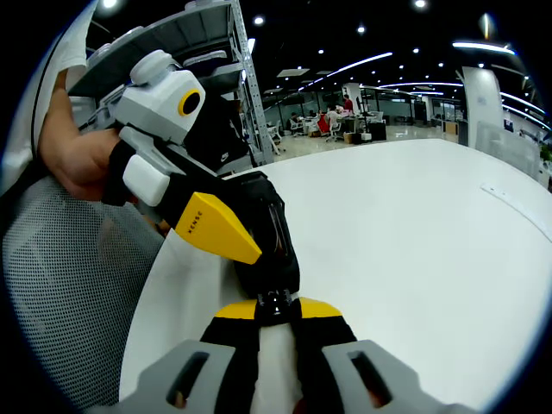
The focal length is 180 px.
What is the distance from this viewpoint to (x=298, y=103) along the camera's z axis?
5388 millimetres

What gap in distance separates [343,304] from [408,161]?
407 mm

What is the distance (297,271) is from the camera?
0.123m

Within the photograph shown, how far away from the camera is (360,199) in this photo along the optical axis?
24.2 centimetres

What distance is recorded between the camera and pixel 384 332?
87mm

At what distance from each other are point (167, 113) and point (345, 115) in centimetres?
533.1

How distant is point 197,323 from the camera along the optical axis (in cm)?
12.0

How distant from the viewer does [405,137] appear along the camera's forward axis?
3.501 metres

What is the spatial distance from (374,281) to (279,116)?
6274mm

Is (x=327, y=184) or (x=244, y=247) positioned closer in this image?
(x=244, y=247)

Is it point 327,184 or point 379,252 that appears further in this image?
point 327,184

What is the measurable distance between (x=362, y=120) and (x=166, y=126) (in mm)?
5103

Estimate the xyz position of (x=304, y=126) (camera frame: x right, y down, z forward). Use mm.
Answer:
(778, -2763, 5297)

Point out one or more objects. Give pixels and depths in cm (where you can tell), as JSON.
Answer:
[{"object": "tape measure", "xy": [262, 230], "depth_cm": 11.9}, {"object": "mesh chair", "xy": [60, 285]}]

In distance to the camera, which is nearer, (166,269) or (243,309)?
(243,309)

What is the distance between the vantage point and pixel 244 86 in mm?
1191

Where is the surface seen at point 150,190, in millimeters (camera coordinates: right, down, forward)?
(-71, -13, 81)

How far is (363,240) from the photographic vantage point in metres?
0.172
